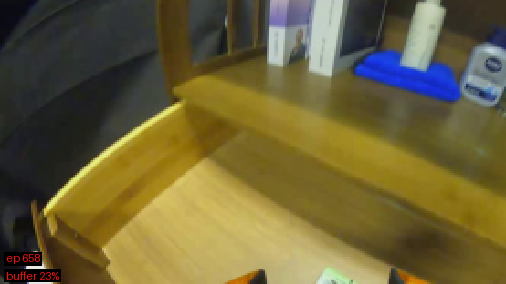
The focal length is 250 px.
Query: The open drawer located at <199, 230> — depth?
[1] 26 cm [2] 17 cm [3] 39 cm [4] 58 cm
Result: [1]
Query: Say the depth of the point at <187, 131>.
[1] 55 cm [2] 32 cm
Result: [2]
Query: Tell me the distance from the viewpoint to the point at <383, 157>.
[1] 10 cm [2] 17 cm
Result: [2]
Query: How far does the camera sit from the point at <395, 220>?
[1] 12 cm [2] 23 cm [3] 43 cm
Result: [2]
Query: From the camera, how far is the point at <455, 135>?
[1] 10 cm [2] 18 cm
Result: [2]
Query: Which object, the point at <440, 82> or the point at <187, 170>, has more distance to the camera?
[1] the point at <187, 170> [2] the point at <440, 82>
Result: [1]
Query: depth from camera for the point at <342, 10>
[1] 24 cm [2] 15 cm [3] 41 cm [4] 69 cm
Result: [1]
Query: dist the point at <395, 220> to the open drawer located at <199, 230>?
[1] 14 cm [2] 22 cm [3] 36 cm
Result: [2]
